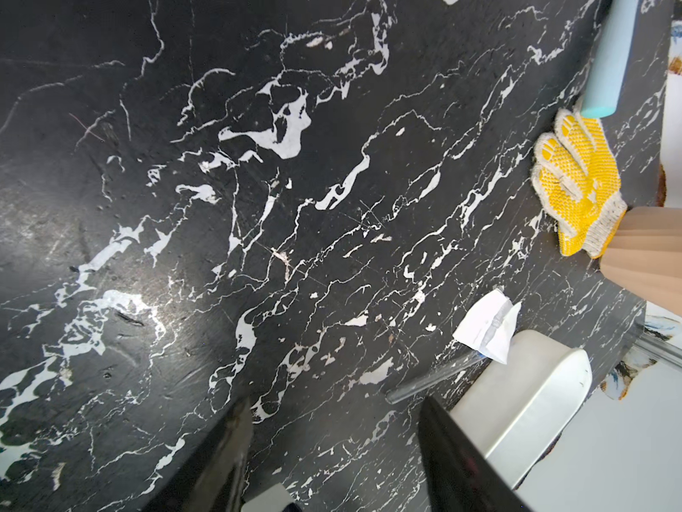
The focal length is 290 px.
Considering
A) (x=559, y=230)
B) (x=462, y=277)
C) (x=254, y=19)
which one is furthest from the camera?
(x=559, y=230)

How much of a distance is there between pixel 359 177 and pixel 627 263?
0.43m

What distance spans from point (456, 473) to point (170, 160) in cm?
17.7

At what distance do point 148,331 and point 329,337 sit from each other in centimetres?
13.4

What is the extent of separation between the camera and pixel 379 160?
0.694 ft

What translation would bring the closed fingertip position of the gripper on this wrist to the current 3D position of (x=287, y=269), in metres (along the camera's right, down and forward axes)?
(-0.038, -0.040, 0.114)

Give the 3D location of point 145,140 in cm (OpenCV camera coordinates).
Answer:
(-10.2, -5.6, 14.6)

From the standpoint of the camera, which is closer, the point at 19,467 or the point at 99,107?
the point at 99,107

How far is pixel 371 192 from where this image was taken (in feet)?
0.72

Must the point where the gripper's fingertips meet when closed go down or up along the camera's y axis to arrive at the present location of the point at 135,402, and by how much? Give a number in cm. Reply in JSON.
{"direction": "down", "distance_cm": 4.4}

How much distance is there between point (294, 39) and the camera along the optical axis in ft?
0.52

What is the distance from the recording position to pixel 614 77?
25.7 centimetres

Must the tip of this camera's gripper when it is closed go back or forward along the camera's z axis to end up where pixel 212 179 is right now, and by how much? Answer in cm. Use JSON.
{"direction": "forward", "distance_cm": 7.0}

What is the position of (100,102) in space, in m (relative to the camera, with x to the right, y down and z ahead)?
(-0.115, -0.069, 0.133)

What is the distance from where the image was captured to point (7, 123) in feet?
0.40

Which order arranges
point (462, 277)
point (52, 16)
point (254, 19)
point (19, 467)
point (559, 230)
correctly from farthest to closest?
point (559, 230), point (462, 277), point (19, 467), point (254, 19), point (52, 16)

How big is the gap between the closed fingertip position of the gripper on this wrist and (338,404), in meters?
0.21

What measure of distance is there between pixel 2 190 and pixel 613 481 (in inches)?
41.57

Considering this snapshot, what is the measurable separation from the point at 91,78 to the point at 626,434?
107.0 cm

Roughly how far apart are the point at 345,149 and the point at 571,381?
479 millimetres

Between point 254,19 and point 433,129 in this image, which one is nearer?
point 254,19

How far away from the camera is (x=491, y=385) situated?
0.39 m

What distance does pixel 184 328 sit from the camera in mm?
191

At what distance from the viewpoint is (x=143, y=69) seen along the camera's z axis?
13.6cm

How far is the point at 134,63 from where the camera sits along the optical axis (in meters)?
0.13

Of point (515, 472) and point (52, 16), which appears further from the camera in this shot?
point (515, 472)

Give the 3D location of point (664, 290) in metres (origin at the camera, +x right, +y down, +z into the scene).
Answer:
(0.415, 0.041, 0.372)
